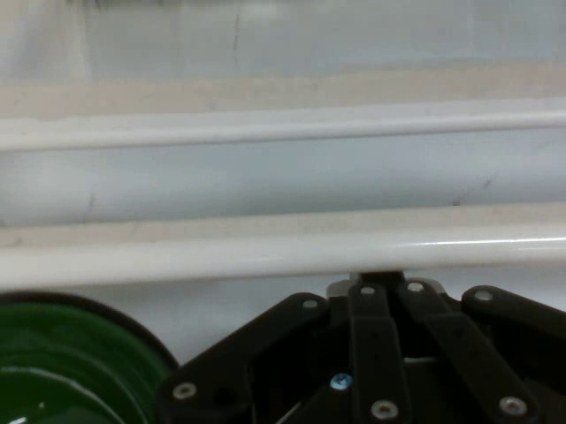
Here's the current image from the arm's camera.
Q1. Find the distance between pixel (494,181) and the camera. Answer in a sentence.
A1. From the viewpoint of this photo, pixel (494,181) is 302 millimeters away.

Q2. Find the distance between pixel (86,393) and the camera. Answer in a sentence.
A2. From the viewpoint of this photo, pixel (86,393) is 229 millimeters away.

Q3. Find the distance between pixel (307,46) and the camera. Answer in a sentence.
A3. From the viewpoint of this photo, pixel (307,46) is 329 millimeters away.

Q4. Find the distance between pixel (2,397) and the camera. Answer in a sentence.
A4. From the viewpoint of this photo, pixel (2,397) is 231 millimeters away.

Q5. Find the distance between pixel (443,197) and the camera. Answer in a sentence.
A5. From the viewpoint of this photo, pixel (443,197) is 305 millimeters away.

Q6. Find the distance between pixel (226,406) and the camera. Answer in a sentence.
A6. From the viewpoint of this photo, pixel (226,406) is 101 millimeters away.

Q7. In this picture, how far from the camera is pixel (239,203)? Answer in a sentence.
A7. The z-distance from the camera to pixel (239,203) is 309 millimeters.

